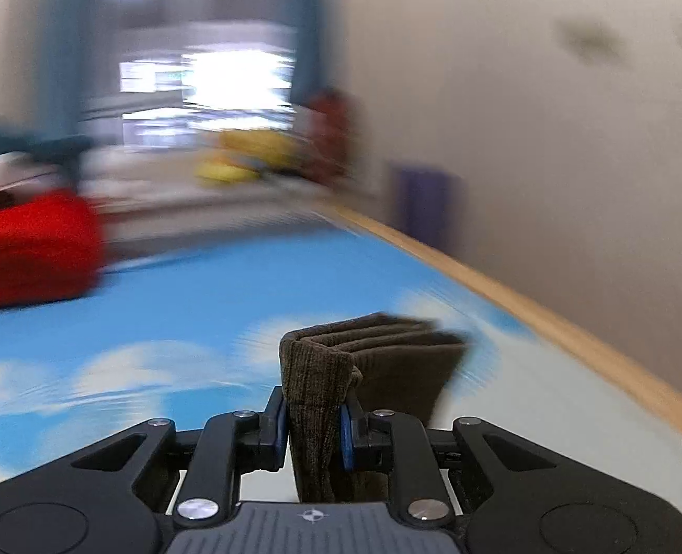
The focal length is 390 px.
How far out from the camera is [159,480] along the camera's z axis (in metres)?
0.068

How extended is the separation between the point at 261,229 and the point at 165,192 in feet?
1.458

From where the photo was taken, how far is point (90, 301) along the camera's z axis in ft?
2.696

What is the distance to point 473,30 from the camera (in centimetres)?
107.9

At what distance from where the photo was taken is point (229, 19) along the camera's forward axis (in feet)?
6.597

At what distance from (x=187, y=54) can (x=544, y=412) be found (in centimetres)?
247.6

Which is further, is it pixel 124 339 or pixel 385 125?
pixel 385 125

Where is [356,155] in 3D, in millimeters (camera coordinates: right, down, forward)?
(71, -511, 1587)

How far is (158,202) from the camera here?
134.1 centimetres

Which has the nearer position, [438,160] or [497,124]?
[497,124]

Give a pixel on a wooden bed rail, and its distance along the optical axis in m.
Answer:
[554, 330], 0.576 m

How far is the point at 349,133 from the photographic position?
60.46 inches

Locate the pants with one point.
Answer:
(319,372)

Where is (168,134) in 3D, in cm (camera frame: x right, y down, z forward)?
(-102.2, -87.9, 208.9)

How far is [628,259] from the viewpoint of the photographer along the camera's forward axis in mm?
784

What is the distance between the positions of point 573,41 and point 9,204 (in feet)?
5.213

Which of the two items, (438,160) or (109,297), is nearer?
(109,297)

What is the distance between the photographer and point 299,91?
187.6 cm

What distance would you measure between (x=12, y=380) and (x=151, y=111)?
197.5 centimetres
